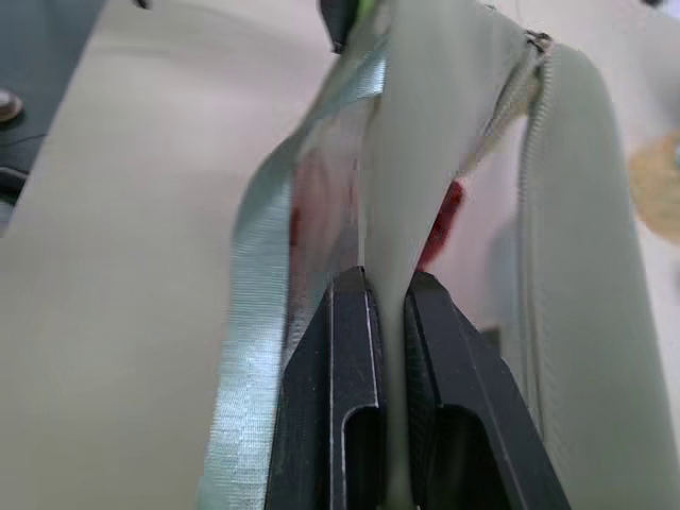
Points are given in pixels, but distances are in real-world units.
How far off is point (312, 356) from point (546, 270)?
59 millimetres

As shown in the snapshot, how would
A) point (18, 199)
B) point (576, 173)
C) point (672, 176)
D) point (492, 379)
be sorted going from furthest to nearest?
point (672, 176), point (18, 199), point (576, 173), point (492, 379)

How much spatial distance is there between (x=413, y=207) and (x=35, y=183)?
255 millimetres

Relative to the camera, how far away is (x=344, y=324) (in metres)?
0.068

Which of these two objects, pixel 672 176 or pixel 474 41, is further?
pixel 672 176

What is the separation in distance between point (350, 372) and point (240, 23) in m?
0.357

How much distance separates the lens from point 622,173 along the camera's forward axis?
10.7 centimetres

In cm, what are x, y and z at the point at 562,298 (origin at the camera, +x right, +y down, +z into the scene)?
(5.0, 1.0, 9.1)

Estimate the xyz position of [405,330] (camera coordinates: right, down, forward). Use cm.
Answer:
(1.2, 1.3, 7.1)

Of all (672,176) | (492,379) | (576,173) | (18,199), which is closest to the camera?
(492,379)

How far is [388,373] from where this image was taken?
0.069m

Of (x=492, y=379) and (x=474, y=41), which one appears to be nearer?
(x=492, y=379)

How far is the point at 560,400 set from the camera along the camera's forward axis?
0.083 metres

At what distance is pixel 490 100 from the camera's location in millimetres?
103

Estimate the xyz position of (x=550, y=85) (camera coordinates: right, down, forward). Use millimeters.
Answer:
(57, -44, 109)

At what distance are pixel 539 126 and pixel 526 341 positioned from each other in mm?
56

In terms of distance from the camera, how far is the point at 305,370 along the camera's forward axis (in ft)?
0.207

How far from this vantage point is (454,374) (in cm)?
6.0

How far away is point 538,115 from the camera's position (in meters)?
0.107

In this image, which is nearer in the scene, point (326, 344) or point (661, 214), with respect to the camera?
point (326, 344)

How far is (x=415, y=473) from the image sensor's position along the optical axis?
0.064m

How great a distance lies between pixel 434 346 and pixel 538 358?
34 millimetres
